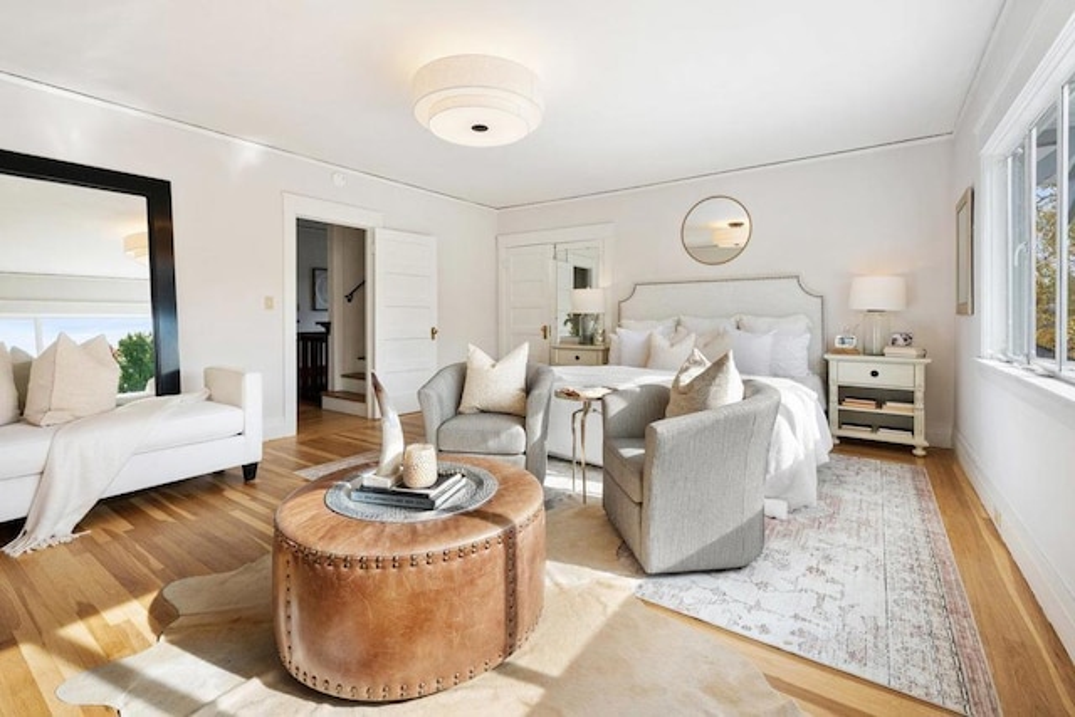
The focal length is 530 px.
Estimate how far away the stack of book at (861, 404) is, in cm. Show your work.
Edges: (840, 402), (877, 405)
True size ≈ 30.4 cm
Size in the image = √((877 − 840)² + (405 − 402)²) = 37 px
Distance = focal length × true size / size in the image = 530 × 30.4 / 37 = 435.5 cm
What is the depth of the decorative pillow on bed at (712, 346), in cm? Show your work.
Edges: (701, 352), (730, 333)
True size ≈ 29.7 cm
Size in the image = √((730 − 701)² + (352 − 333)²) = 35 px
Distance = focal length × true size / size in the image = 530 × 29.7 / 35 = 449.7 cm
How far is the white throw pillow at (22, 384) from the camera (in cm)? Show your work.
Edges: (12, 346), (22, 414)
True size ≈ 40.9 cm
Size in the image = √((22 − 12)² + (414 − 346)²) = 69 px
Distance = focal length × true size / size in the image = 530 × 40.9 / 69 = 314.2 cm
